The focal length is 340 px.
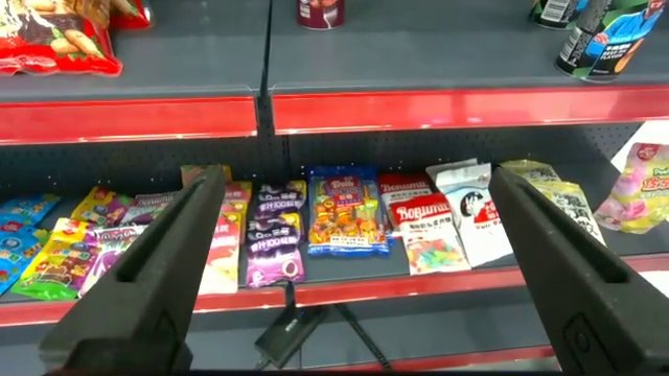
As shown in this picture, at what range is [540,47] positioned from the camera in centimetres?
42.2

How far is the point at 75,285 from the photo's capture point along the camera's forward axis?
0.64m

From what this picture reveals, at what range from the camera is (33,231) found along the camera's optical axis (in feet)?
2.39

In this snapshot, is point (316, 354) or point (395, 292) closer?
point (395, 292)

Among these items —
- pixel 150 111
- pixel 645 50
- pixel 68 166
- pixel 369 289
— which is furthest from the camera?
pixel 68 166

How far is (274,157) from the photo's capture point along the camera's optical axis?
2.635 feet

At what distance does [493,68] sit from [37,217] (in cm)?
93.6

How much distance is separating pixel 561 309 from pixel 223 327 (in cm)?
100.3

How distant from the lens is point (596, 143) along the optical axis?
84.2 cm

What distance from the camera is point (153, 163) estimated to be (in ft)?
2.61

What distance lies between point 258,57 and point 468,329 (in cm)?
92.1

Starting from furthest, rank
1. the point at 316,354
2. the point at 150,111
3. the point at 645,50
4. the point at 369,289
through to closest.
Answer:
1. the point at 316,354
2. the point at 369,289
3. the point at 645,50
4. the point at 150,111

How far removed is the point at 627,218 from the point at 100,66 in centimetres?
97.0

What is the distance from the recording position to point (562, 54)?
1.274 ft

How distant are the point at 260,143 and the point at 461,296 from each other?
2.410 ft

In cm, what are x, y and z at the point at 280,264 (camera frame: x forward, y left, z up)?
(65.1, 9.8, -13.1)

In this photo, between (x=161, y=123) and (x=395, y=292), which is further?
(x=395, y=292)

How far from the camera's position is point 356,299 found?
662 mm

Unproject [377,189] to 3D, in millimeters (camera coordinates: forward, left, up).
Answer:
(782, -105, 15)

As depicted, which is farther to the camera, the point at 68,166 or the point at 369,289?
the point at 68,166

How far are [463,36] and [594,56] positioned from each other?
0.492 feet

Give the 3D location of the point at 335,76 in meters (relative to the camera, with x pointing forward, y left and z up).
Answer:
(0.360, -0.003, 0.127)

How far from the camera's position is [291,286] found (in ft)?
2.09
